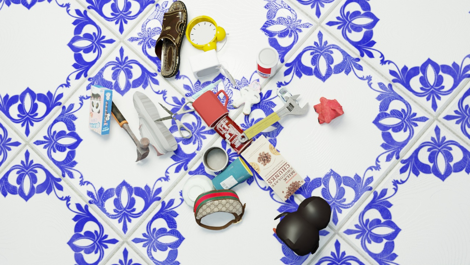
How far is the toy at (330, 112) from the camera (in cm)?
108.3
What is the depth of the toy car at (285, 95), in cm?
114.3
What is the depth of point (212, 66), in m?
1.08
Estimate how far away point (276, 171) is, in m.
1.07
